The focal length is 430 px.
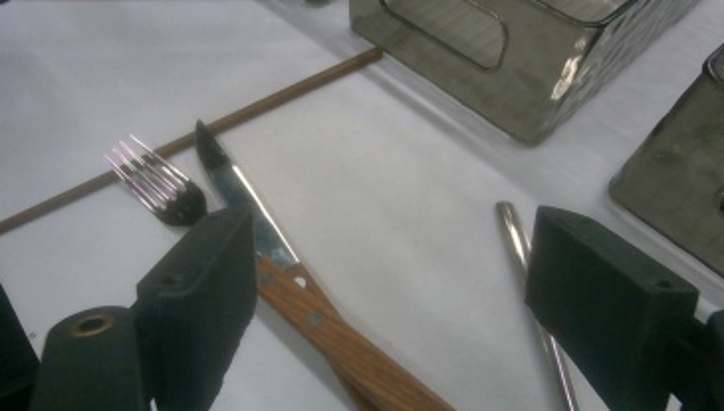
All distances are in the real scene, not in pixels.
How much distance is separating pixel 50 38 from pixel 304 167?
0.212 metres

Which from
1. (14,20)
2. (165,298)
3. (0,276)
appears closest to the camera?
(165,298)

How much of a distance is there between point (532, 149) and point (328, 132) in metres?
0.112

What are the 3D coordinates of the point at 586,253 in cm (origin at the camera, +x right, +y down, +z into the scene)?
(4.2, 0.9, 8.2)

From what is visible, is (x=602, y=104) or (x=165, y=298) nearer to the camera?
(x=165, y=298)

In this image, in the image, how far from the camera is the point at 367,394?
0.494 ft

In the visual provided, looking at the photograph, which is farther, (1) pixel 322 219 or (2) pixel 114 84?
(2) pixel 114 84

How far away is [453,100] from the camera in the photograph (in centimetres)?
25.5

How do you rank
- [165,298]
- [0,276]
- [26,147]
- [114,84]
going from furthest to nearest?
[114,84] → [26,147] → [0,276] → [165,298]

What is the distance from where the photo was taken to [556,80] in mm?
197

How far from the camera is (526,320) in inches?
7.30

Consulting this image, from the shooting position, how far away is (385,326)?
7.23 inches

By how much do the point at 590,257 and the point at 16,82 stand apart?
32.9 centimetres

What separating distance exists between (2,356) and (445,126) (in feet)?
0.770

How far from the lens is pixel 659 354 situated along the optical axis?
70 millimetres

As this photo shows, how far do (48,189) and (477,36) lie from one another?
265 mm

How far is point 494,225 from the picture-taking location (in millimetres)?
210

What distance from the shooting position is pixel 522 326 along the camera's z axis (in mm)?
184

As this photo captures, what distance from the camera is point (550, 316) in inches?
3.72

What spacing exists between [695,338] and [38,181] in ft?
0.898

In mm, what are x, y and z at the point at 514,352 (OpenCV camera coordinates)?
(63, 60, 178)

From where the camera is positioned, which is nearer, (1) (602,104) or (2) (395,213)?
(2) (395,213)

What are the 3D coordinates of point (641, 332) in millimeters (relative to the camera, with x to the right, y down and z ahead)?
(45, 20, 70)
